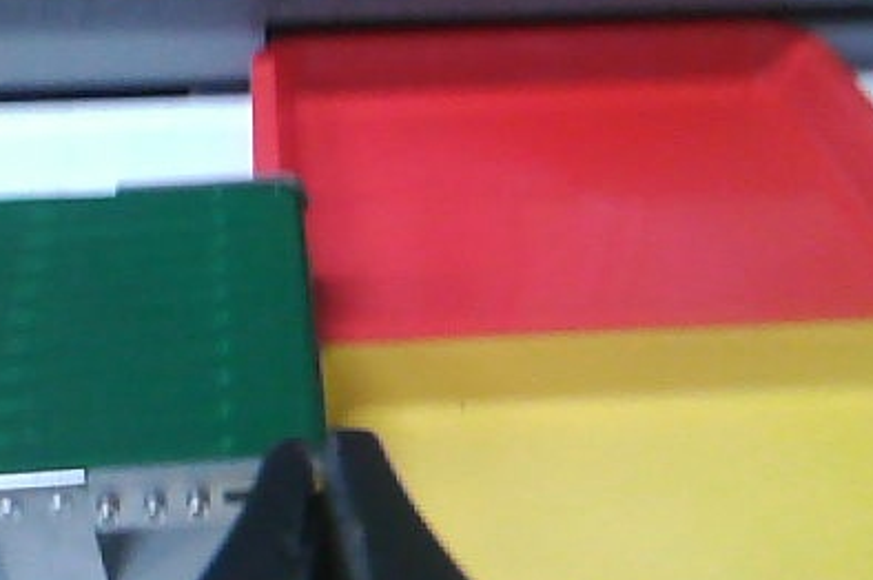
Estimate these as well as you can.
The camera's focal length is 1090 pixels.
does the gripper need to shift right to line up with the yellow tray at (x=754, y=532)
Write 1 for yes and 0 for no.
1
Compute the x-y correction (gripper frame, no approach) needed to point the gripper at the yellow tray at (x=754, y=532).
159 mm right, 178 mm down.
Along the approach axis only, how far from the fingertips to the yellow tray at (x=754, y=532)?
Approx. 244 mm.
